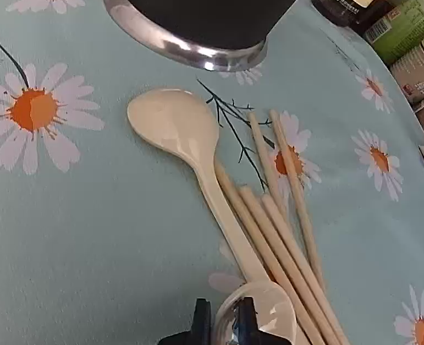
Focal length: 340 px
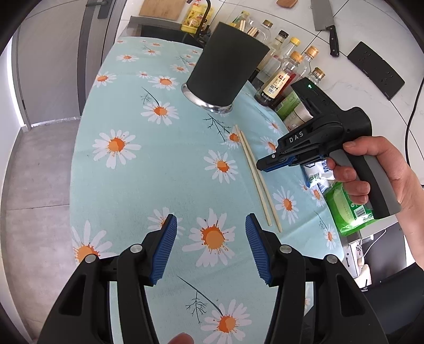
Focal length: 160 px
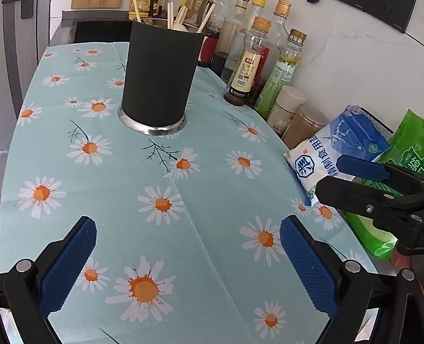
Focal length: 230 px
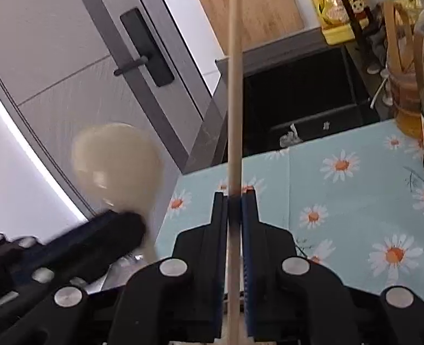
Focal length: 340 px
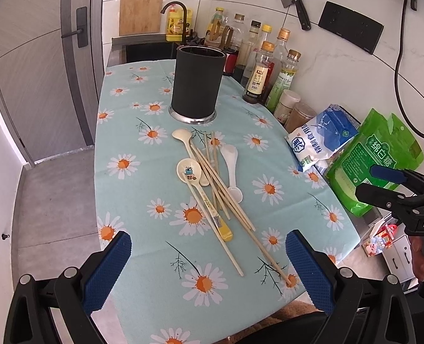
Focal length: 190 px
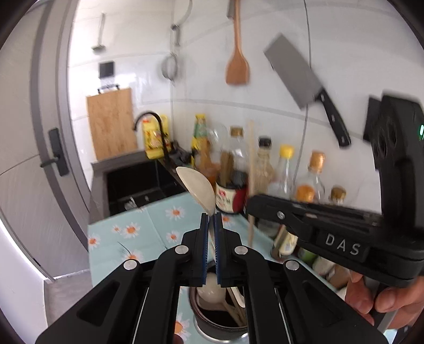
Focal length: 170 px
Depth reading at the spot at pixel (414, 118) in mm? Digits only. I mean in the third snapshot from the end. 421
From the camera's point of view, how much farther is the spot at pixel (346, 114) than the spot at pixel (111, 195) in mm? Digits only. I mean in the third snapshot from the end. 749
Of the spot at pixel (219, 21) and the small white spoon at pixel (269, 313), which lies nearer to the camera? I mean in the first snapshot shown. small white spoon at pixel (269, 313)
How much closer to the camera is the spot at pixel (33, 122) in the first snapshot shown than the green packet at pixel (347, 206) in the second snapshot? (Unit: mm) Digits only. 159
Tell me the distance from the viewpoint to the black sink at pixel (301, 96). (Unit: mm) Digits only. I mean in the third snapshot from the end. 925
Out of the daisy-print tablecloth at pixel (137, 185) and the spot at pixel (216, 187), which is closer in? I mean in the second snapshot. daisy-print tablecloth at pixel (137, 185)
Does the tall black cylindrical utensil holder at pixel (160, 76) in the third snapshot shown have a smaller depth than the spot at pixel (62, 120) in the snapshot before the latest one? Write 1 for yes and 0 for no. 1
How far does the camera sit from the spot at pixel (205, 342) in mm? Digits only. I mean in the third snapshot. 169
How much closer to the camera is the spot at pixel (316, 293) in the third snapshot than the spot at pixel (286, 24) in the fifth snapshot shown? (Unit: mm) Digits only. 353
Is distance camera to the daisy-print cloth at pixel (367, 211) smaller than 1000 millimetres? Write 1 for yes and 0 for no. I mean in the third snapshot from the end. 1
